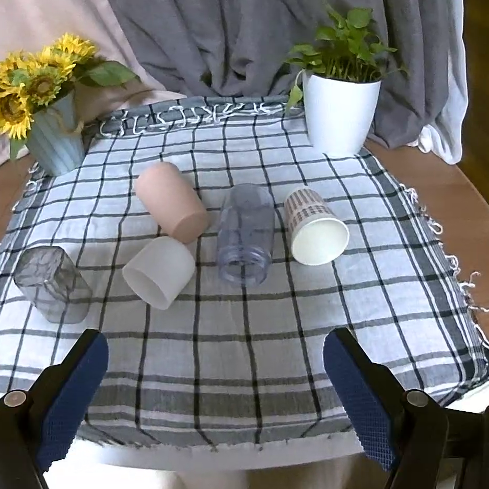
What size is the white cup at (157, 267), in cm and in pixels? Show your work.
Real size ≈ 6.3 cm
Edges: (141, 250), (181, 291)
Size in the image = √((181 - 141)² + (291 - 250)²) = 57 px
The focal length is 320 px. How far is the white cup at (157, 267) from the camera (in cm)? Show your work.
Depth = focal length · real size / size in the image = 320 · 6.3 / 57 = 35.4 cm
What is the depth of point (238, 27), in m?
0.504
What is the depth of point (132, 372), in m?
0.318
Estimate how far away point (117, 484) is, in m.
0.779
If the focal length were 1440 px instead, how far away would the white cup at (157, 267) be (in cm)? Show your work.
Depth = focal length · real size / size in the image = 1440 · 6.3 / 57 = 159.2 cm
